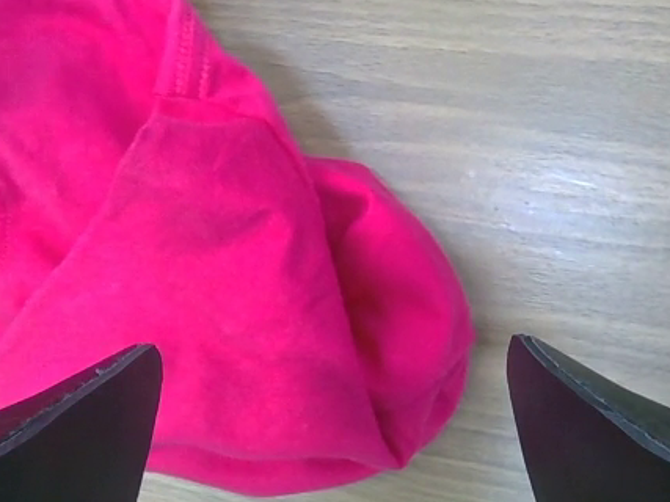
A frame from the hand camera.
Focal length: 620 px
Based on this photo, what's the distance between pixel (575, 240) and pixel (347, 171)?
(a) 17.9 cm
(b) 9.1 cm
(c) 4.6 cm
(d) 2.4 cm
(b)
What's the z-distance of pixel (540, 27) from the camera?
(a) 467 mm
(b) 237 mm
(b)
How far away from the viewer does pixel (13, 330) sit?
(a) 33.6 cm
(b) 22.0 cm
(b)
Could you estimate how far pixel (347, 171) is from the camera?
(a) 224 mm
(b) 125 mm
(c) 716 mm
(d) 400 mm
(a)
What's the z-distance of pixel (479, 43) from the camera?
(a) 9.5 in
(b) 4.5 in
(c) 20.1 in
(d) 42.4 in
(a)
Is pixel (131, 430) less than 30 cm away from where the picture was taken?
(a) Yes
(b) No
(a)
